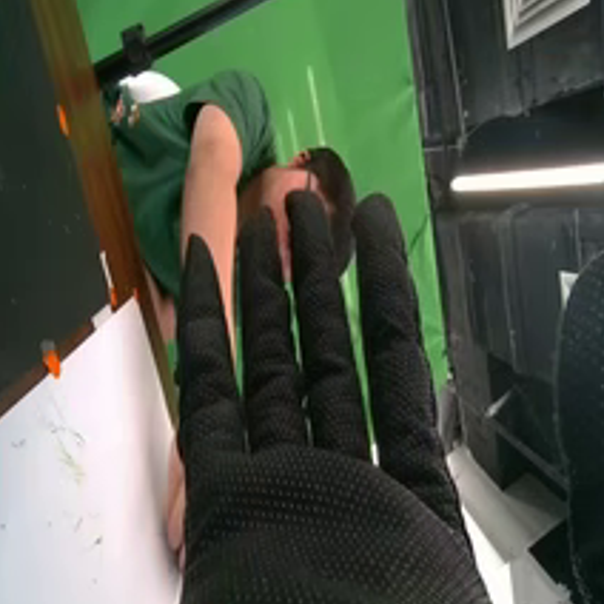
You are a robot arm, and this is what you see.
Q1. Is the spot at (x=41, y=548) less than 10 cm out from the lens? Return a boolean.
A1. False

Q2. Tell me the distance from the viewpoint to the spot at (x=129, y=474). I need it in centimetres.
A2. Depth: 31.3 cm.

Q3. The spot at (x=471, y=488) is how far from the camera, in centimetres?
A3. About 308.8 cm from the camera.

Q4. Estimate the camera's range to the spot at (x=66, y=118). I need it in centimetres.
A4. Depth: 33.7 cm.

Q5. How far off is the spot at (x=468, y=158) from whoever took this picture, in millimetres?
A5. 2142 mm, roughly.

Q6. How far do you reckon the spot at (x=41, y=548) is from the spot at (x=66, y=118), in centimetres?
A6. Around 25.2 cm, point to point.

